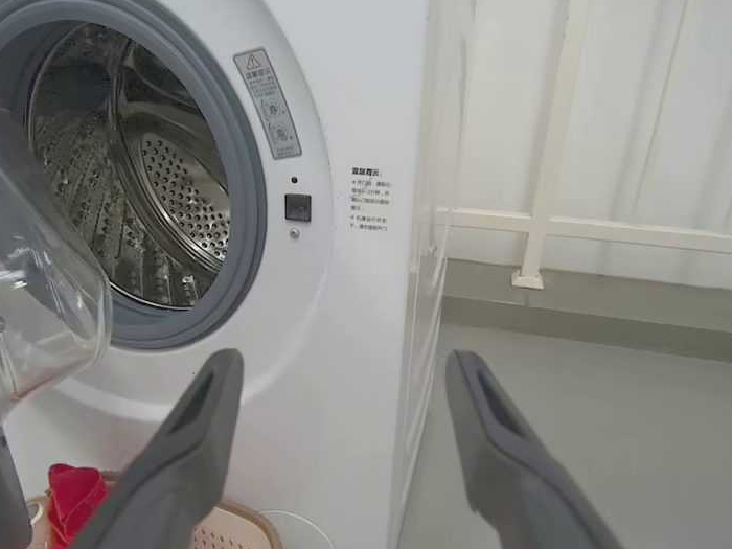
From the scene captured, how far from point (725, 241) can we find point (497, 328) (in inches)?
20.54

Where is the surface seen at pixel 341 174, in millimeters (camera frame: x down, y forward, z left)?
(-72, 382, 19)

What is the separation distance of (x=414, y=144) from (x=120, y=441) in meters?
0.45

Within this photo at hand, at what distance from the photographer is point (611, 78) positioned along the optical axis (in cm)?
119.4

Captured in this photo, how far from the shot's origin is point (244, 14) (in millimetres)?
375

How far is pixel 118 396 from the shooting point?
21.28 inches

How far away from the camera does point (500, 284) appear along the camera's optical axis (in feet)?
4.20

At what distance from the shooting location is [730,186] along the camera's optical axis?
1.21m

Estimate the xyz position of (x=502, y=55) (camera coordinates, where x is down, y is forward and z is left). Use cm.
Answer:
(-48.4, 121.7, -30.0)

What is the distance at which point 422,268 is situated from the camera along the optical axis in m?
0.47

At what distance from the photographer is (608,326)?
116.7 centimetres

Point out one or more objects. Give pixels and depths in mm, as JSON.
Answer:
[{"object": "white railing", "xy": [705, 243], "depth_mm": 1191}]

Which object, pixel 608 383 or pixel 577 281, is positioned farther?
pixel 577 281

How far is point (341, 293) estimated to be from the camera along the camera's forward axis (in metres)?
0.42

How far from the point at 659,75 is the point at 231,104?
3.598 feet

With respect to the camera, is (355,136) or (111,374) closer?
(355,136)

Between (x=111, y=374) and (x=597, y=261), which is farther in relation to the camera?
(x=597, y=261)

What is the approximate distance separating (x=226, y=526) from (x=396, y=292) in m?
0.33
